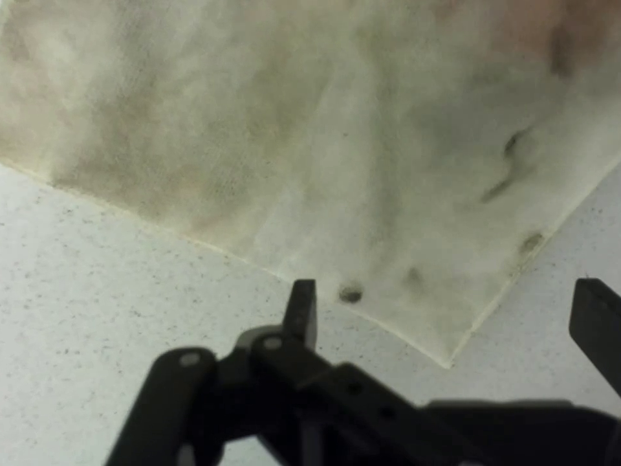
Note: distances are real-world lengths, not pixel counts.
### What's the distance between point (169, 120) and point (565, 375)? A rough figure will do. Use a full sentence.
The segment joining point (169, 120) and point (565, 375) has a length of 0.32 m.

### Depth-wise, how much farther is point (169, 120) than point (218, 405)? A rough figure will do. Use a full sentence.
Seen from the camera, point (169, 120) lies further off than point (218, 405) by about 0.11 m.

### Would you say point (6, 153) is behind point (565, 375), depth-wise, from the camera's view?
no

### Say the depth of point (579, 183). A rough figure will do. Use a full sentence.
In this image, the depth of point (579, 183) is roughly 0.26 m.

### Is point (156, 48) nearer than 0.5 m to the camera or not?
yes

### Could you check if point (614, 96) is closer to the camera than 0.6 m?
yes

### Find the real distance, not the image one, between point (614, 96) and point (6, 153). A rough figure will do. Tell me briefly.
The Euclidean distance from point (614, 96) to point (6, 153) measures 0.30 m.

